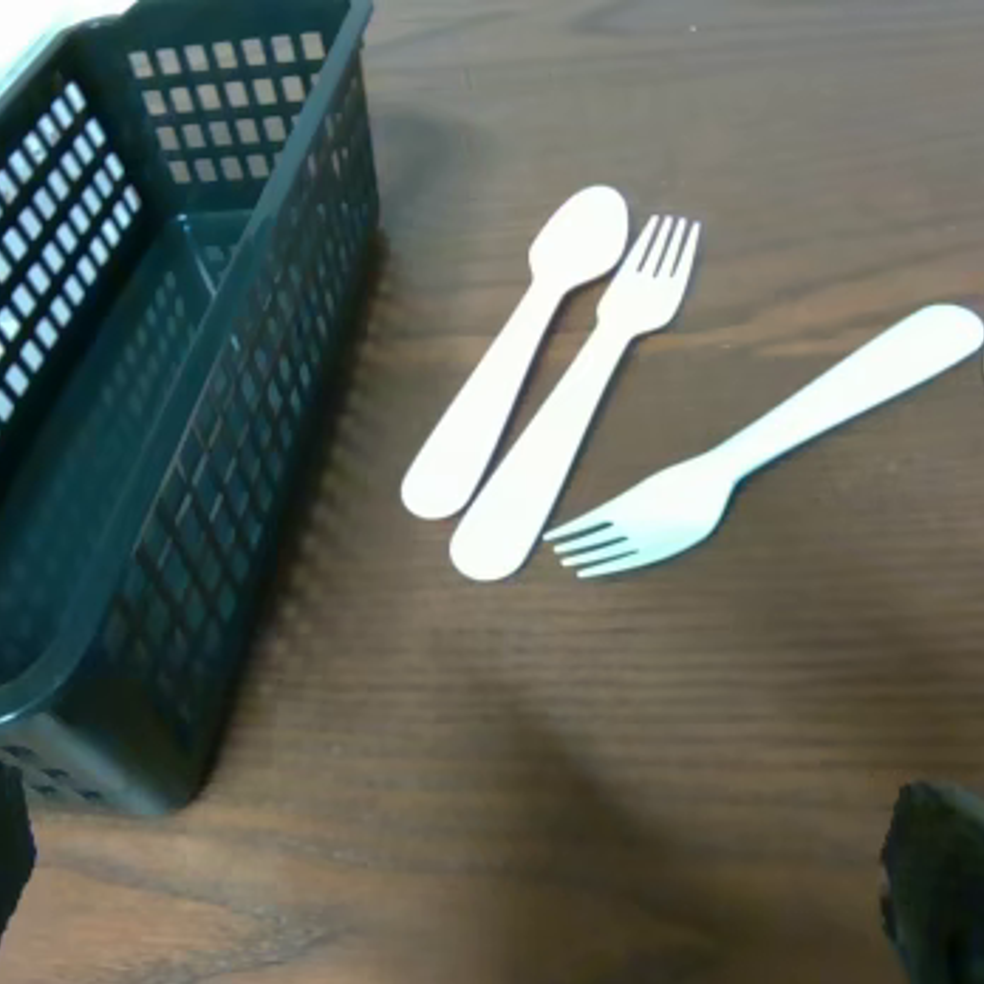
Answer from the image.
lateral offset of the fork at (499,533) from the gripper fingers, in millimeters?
Right: 13 millimeters.
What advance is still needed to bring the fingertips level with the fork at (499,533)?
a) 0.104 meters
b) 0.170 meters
b
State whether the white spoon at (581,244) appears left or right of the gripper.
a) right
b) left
a
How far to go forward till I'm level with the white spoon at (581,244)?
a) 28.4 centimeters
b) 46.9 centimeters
a
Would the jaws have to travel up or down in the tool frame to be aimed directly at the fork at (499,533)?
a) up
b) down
b
